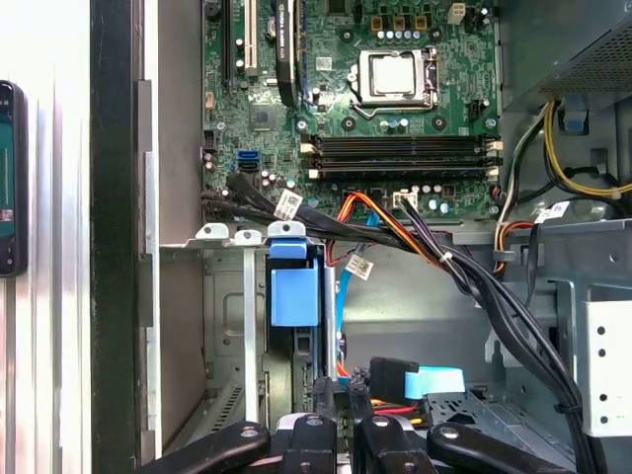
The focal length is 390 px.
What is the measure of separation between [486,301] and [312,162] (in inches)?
6.34

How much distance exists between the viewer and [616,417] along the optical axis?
17.4 centimetres

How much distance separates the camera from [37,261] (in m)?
0.336

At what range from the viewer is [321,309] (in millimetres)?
190

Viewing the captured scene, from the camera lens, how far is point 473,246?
331 millimetres

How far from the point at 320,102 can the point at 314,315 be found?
207 millimetres

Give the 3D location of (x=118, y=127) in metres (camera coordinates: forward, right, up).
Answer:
(0.163, -0.084, 0.048)

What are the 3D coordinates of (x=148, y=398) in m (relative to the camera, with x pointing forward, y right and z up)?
(0.167, -0.072, -0.068)

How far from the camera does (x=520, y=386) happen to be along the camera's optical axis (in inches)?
11.77

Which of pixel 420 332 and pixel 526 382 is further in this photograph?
pixel 420 332

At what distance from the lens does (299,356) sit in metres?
0.184

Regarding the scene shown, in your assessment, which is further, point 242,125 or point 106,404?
point 242,125

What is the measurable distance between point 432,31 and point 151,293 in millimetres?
304

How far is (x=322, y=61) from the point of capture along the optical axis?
325mm

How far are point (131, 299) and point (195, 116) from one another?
18.9cm

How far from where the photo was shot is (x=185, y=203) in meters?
0.276
